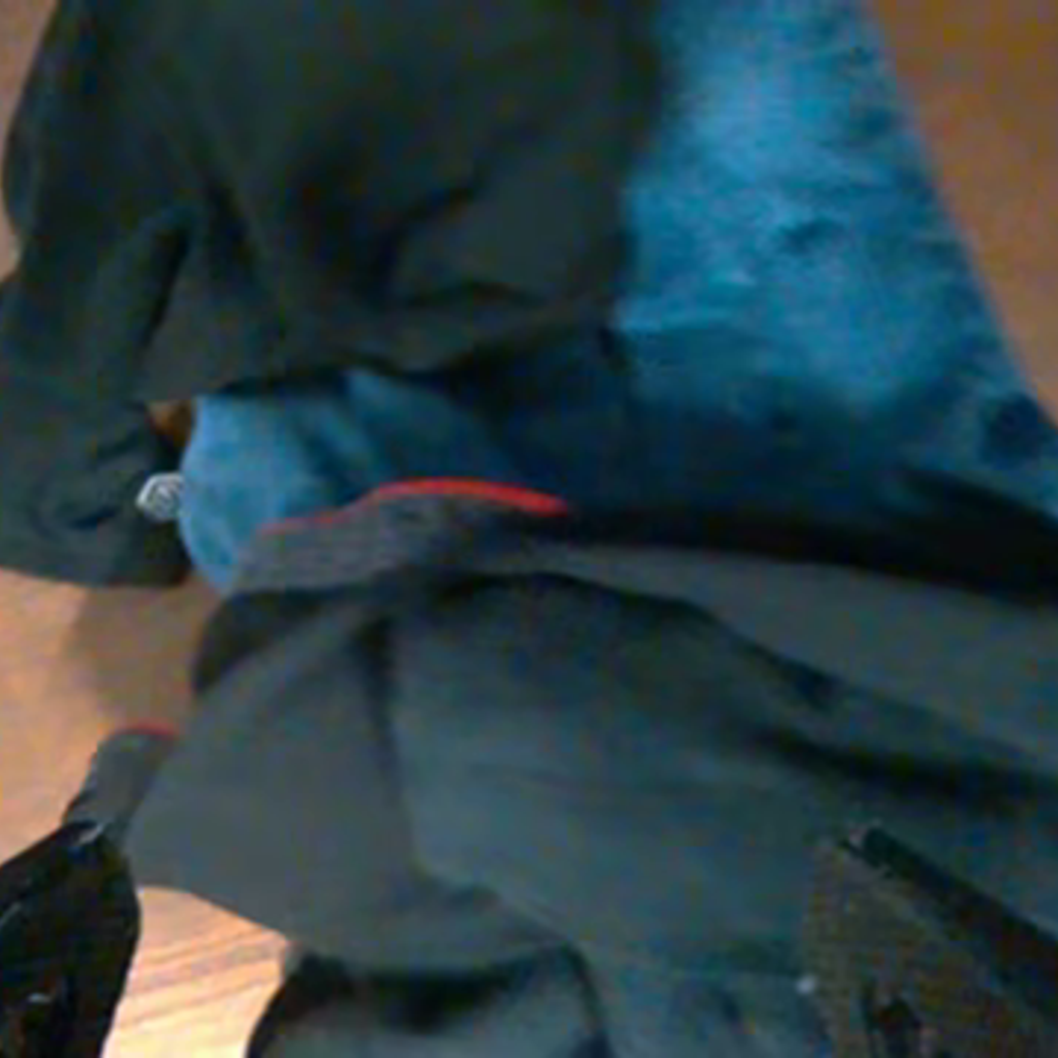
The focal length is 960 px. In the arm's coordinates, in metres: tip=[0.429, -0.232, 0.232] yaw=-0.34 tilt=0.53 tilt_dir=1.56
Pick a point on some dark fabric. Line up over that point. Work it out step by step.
Dark fabric: at (542, 739)
Spot straight below the gripper: (559, 729)
Error right in the picture ≈ -0.003 m
Error up in the picture ≈ -0.002 m
Picture right, in the arm's axes = (cos(yaw), sin(yaw)) = (cos(-0.34), sin(-0.34)) = (0.943, -0.333)
Picture up, in the arm's axes = (-sin(yaw), cos(yaw)) = (0.333, 0.943)
Move = error right * picture right + error up * picture up = -0.003 * (0.943, -0.333) + (-0.002) * (0.333, 0.943) = (-0.003, -0.001) m
Goal = tip + move = (0.429, -0.232) + (-0.003, -0.001) = (0.426, -0.233) m
Length of the move = sqrt((-0.003)^2 + (-0.001)^2) = 0.003 m
Already lined up (within 0.02 m)? 0.003 < 0.02, so yes
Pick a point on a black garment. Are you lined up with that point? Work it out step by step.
Black garment: at (312, 177)
Spot straight below the gripper: (559, 729)
Error right in the picture ≈ -0.066 m
Error up in the picture ≈ 0.135 m
Picture right, in the arm's axes = (cos(yaw), sin(yaw)) = (cos(-0.34), sin(-0.34)) = (0.943, -0.333)
Picture up, in the arm's axes = (-sin(yaw), cos(yaw)) = (0.333, 0.943)
Move = error right * picture right + error up * picture up = -0.066 * (0.943, -0.333) + 0.135 * (0.333, 0.943) = (-0.017, 0.149) m
Goal = tip + move = (0.429, -0.232) + (-0.017, 0.149) = (0.412, -0.083) m
Length of the move = sqrt((-0.017)^2 + 0.149^2) = 0.150 m
Lined up (within 0.02 m)? 0.150 >= 0.02, so no
